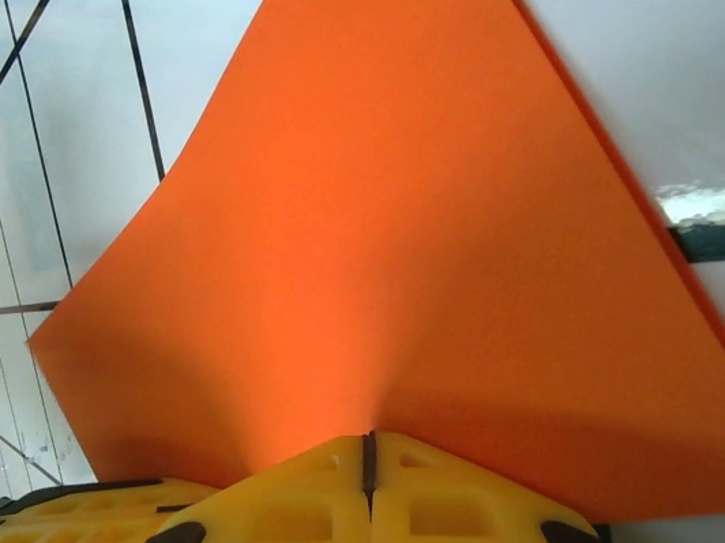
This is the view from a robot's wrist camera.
### Based on this photo, what's the distance between the point at (151, 270) and the point at (560, 535) in inches? Reply in plain English.
The straight-line distance between the point at (151, 270) and the point at (560, 535) is 4.9 in.

### What's the distance to the point at (209, 157) from the camera position in inches? Reply in plain English.
The range from the camera to the point at (209, 157) is 4.5 in.

### Tell me which of the point at (311, 11) and the point at (151, 270) is more distant from the lens. Reply in plain English.
Comparing how far the point at (311, 11) and the point at (151, 270) are from the camera, the farther is the point at (151, 270).

### How far off is the point at (560, 535) from whoever took this picture in inches? Reply in plain English.
In this image, the depth of the point at (560, 535) is roughly 2.4 in.

### Estimate depth: the point at (0, 41). (in inches) Reply in plain English.
The camera sees the point at (0, 41) at a depth of 8.5 in.

